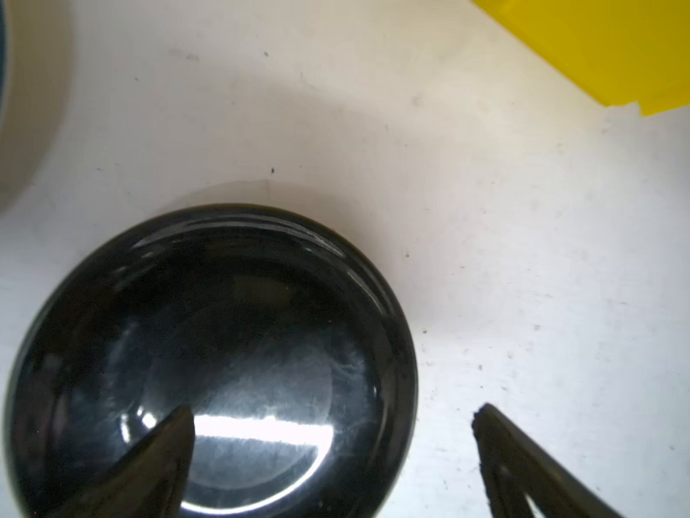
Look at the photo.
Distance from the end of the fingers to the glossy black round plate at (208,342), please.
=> 60 millimetres.
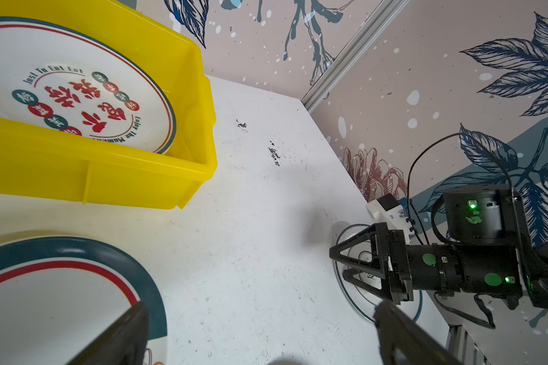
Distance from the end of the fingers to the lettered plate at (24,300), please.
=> 204 millimetres.
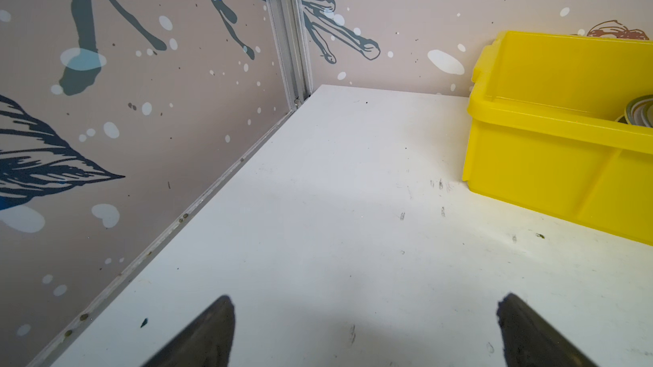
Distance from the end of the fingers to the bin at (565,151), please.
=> 203 millimetres.
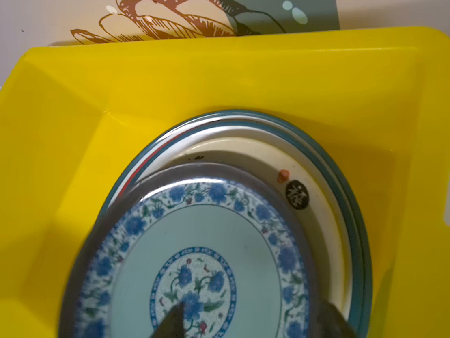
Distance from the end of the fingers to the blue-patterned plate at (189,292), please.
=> 89 millimetres.
